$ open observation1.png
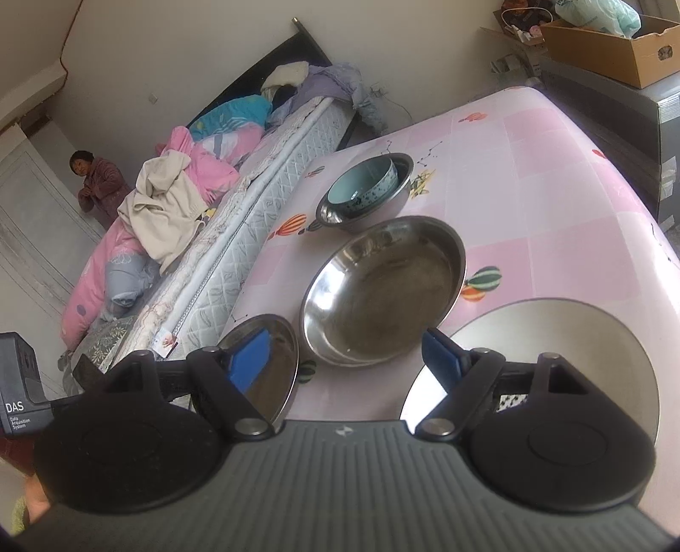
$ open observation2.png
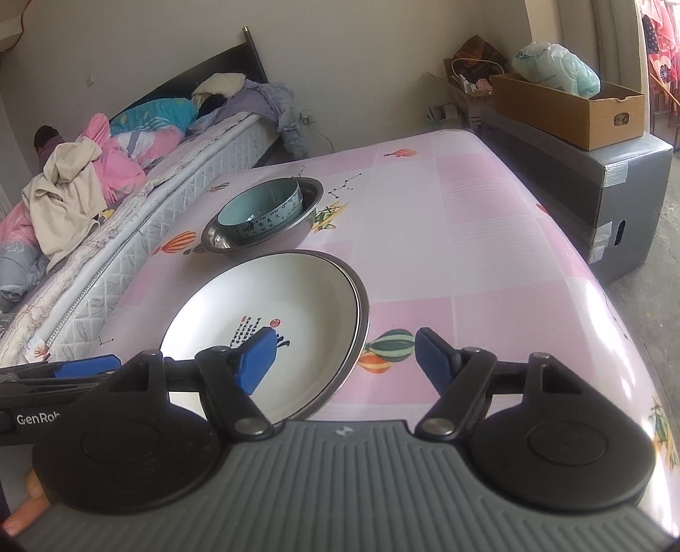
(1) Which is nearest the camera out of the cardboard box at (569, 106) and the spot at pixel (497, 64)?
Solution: the cardboard box at (569, 106)
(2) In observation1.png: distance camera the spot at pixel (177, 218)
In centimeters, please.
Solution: 102.2 centimeters
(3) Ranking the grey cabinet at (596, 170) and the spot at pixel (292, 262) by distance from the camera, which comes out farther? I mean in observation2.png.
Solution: the grey cabinet at (596, 170)
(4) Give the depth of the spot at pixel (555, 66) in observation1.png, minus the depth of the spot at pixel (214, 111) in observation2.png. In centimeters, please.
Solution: -76.2 centimeters
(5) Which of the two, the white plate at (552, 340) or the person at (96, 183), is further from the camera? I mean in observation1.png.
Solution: the person
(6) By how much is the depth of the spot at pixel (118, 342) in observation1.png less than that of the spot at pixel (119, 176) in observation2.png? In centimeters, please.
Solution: 21.3 centimeters
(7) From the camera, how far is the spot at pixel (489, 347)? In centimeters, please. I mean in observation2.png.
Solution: 20.6 centimeters
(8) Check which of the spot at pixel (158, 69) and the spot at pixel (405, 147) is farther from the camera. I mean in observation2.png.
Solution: the spot at pixel (158, 69)
